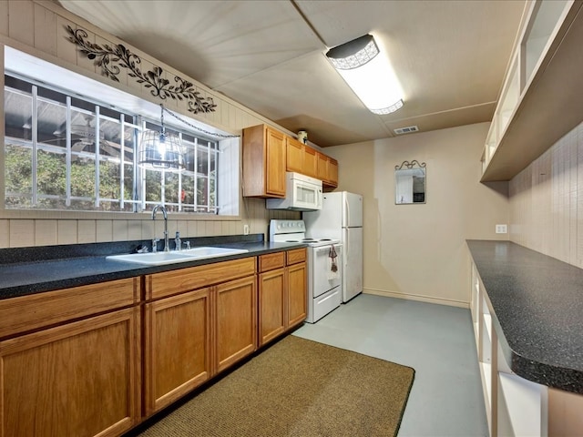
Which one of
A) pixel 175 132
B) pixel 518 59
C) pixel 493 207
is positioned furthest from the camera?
pixel 493 207

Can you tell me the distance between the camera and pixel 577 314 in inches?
30.3

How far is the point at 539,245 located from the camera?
7.07 feet

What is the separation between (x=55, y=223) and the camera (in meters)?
1.61

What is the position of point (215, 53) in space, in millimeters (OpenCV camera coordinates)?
(-570, -1239, 2031)

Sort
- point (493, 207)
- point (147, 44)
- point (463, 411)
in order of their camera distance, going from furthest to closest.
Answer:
point (493, 207), point (147, 44), point (463, 411)

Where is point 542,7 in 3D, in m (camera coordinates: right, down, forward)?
(1.00, -0.84, 1.08)

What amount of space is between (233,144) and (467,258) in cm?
323

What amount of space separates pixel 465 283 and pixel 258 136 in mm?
3182

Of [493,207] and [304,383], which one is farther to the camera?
[493,207]

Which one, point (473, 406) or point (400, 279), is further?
point (400, 279)

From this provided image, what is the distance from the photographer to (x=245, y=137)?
2.97 m

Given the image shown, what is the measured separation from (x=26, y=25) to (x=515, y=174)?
4.16 metres

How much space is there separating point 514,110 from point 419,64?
3.62ft

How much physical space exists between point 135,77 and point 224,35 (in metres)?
0.75

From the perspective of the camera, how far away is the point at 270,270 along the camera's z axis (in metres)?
2.44

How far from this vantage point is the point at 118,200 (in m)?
2.11

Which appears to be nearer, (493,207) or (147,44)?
(147,44)

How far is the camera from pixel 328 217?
374 centimetres

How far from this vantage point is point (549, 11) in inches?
40.1

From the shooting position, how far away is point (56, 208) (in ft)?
5.84

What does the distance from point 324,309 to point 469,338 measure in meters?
1.43

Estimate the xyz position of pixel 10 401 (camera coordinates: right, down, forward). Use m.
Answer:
(-1.07, 0.70, 1.03)
